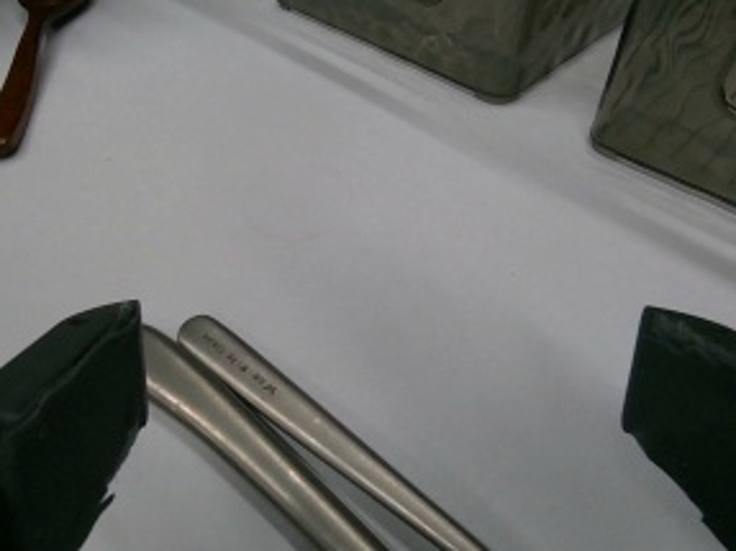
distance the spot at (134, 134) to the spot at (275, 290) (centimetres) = 11
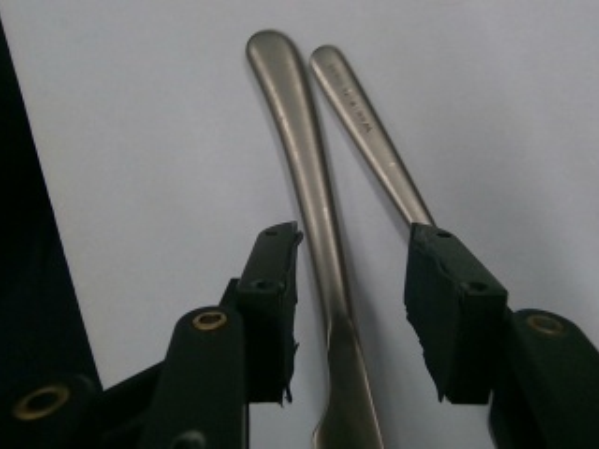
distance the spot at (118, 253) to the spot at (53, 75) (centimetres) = 7
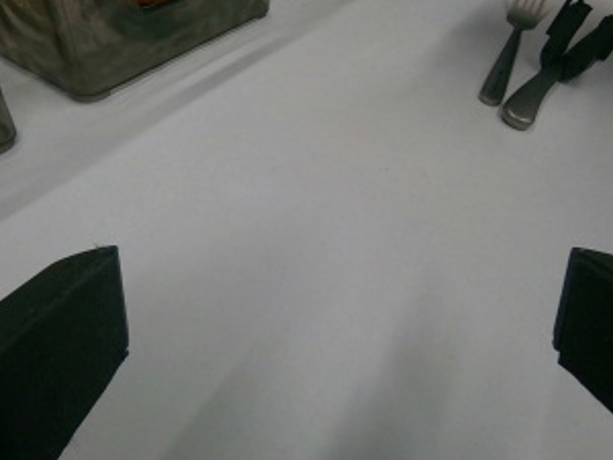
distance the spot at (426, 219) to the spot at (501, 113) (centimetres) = 11
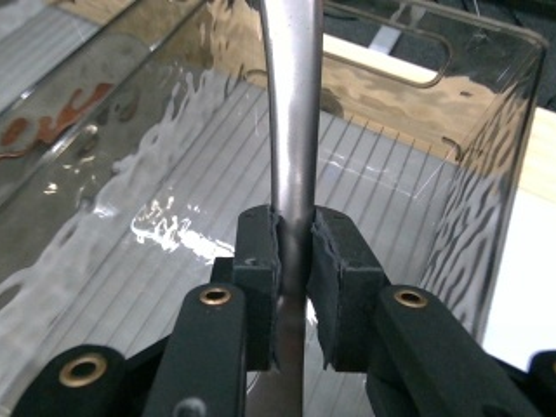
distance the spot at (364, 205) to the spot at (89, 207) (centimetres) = 14
